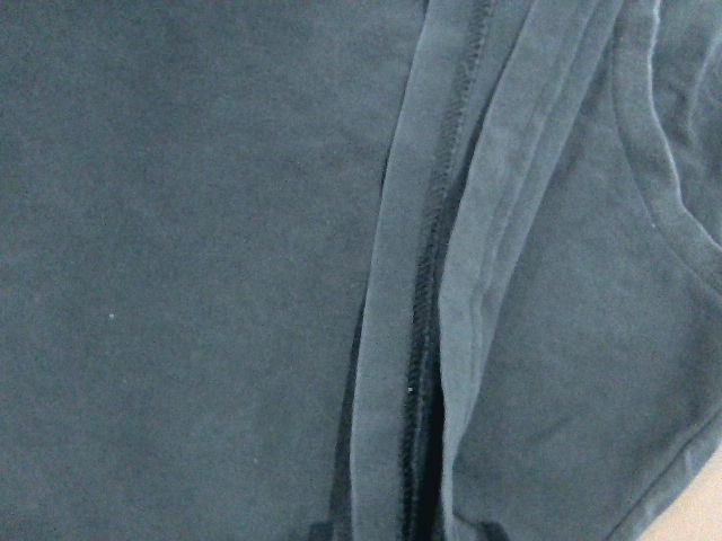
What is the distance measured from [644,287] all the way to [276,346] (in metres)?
0.14

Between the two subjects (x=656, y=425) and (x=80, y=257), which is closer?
(x=80, y=257)

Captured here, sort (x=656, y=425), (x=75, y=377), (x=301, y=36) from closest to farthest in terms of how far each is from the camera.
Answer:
(x=75, y=377) → (x=301, y=36) → (x=656, y=425)

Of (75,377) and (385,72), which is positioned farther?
(385,72)

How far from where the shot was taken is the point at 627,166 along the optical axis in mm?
198

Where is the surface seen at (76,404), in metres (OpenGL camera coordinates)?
(-0.085, -0.040, -0.155)

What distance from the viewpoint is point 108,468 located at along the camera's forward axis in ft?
0.51

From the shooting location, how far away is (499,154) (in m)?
0.19

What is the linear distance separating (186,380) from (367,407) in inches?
2.31

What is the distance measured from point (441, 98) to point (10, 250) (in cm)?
14.7

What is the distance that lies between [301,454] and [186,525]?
0.132ft

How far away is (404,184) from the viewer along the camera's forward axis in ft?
0.60

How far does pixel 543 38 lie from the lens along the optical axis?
19.4cm

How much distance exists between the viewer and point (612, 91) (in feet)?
0.65

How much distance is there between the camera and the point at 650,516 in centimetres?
19.6

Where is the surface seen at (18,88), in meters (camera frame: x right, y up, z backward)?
(-0.104, 0.055, -0.157)

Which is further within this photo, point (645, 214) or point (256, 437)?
point (645, 214)

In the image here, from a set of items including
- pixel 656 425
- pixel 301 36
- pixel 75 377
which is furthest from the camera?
pixel 656 425

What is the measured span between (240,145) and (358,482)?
11.8 cm

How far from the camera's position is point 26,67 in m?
0.16

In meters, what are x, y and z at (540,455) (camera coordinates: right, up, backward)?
(0.064, -0.068, -0.188)

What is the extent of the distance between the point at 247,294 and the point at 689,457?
177mm

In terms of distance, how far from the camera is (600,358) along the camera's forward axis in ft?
0.64
